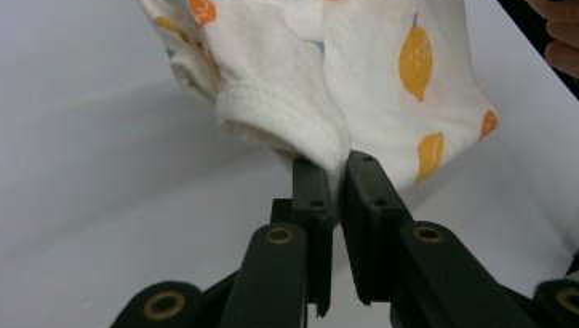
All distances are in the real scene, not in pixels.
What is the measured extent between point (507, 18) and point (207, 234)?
501 millimetres

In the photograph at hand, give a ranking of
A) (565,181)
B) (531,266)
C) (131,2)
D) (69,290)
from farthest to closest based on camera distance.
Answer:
(565,181) > (531,266) > (131,2) > (69,290)

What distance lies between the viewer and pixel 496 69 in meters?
0.391

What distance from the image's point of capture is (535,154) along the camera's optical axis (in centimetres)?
35.5

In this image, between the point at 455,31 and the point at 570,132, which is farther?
the point at 570,132

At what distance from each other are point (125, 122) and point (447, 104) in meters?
0.171

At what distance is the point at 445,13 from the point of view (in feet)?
0.541

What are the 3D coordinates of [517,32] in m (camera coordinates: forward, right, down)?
(0.455, 0.313, -0.180)

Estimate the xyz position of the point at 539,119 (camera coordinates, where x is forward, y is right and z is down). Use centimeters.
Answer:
(38.9, 29.2, -5.2)

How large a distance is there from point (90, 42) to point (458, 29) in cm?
20.5

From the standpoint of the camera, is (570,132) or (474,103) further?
(570,132)

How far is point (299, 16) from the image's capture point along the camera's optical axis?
111 mm

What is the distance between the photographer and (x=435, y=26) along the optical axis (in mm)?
166

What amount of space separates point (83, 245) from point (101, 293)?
2.4cm

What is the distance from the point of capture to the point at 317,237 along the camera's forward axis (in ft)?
0.246

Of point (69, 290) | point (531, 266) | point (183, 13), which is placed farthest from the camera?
point (531, 266)

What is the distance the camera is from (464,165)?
30.1 cm

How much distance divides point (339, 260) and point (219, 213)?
80 mm

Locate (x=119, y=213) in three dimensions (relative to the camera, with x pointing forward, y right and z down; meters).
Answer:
(0.179, -0.086, 0.025)

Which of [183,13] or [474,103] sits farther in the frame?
[474,103]

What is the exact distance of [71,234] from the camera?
167mm

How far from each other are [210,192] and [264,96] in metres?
0.130

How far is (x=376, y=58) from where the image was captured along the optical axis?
5.58 inches
